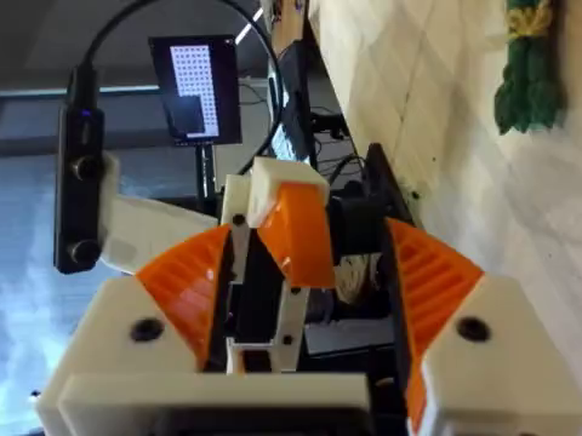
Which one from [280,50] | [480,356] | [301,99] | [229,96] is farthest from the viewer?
[229,96]

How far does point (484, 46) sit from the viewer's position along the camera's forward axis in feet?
1.01

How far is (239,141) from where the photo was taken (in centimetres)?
225.5

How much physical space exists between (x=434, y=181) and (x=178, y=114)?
1.89m

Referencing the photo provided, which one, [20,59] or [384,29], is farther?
[20,59]

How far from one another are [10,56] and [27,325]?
175.7 cm

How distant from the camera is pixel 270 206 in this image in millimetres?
219

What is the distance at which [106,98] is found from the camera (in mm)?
3229

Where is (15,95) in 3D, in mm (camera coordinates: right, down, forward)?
(-1901, -850, 3065)

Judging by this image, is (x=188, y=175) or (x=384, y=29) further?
(x=188, y=175)

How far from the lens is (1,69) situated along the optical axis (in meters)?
2.93

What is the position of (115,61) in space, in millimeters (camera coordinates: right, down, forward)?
(-1209, -1087, 3062)

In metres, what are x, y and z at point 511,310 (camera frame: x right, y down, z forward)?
(0.056, 0.024, 0.113)

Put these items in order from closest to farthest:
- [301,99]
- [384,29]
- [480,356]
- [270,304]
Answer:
[480,356], [270,304], [384,29], [301,99]

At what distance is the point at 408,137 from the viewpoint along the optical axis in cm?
44.4

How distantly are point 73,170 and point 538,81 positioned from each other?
30.3cm

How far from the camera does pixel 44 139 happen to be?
9.683ft

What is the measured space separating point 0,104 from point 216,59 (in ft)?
6.63

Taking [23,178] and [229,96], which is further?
[23,178]

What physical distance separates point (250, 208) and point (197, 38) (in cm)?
177.2

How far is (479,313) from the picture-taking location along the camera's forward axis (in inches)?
4.43

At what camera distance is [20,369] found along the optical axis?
2.22 m

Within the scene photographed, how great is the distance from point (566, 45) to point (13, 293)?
108.72 inches
